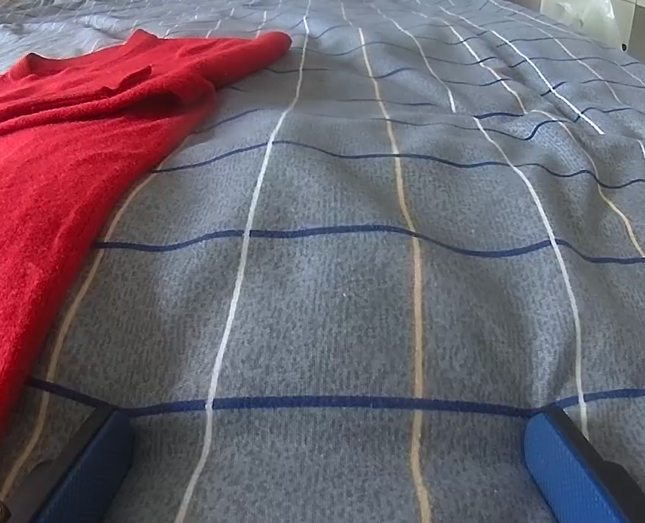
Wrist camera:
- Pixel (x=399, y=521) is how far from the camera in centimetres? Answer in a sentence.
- The distance between the lens and pixel (x=399, y=521) is 7 centimetres.
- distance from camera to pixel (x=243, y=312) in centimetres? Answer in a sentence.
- The distance between the lens and pixel (x=243, y=312) is 11 centimetres.
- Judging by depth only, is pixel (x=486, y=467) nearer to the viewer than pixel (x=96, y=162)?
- Yep.
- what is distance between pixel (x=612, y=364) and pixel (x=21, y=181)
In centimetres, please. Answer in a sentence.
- The distance separating pixel (x=612, y=364) and pixel (x=21, y=181) is roughly 21 centimetres.
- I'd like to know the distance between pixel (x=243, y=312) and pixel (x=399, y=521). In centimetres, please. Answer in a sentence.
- The distance separating pixel (x=243, y=312) and pixel (x=399, y=521) is roughly 6 centimetres.
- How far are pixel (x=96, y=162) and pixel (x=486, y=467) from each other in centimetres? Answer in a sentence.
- The segment joining pixel (x=96, y=162) and pixel (x=486, y=467) has a length of 17 centimetres.
